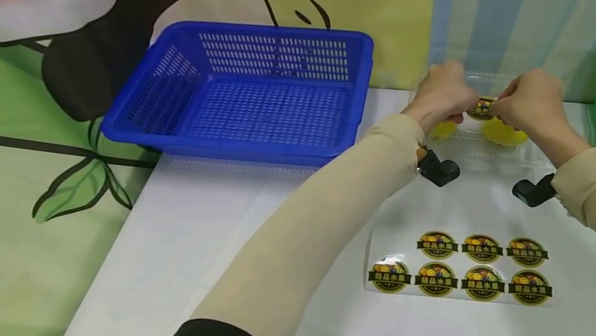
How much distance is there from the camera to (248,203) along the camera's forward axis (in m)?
0.606

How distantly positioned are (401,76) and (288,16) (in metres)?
0.211

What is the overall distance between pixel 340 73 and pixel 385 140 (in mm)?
365

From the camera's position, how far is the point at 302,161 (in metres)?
0.619

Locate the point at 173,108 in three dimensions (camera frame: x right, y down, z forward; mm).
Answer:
(-198, -108, 697)

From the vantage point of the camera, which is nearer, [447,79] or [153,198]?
[447,79]

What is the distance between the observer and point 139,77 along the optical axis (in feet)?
2.099

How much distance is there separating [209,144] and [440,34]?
0.406m

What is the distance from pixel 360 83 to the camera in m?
0.564

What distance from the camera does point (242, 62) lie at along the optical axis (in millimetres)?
725

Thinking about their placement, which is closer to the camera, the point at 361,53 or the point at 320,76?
the point at 361,53

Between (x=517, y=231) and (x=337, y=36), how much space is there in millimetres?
438

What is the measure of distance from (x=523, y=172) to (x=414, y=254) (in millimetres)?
231

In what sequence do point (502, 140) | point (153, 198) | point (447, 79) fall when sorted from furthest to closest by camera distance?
point (153, 198), point (502, 140), point (447, 79)

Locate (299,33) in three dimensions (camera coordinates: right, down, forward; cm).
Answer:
(0.4, -24.5, 64.7)

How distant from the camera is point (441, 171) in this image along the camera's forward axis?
397 mm

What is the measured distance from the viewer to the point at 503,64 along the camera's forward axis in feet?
1.802

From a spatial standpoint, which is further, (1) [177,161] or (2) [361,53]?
(1) [177,161]

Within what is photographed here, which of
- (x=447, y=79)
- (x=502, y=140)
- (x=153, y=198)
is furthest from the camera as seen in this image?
(x=153, y=198)

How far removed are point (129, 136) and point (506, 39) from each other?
1.865ft

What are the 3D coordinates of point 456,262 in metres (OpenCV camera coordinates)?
(0.201, 0.137, 0.465)

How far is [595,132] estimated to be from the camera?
53.5 centimetres

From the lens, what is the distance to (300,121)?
2.173 ft
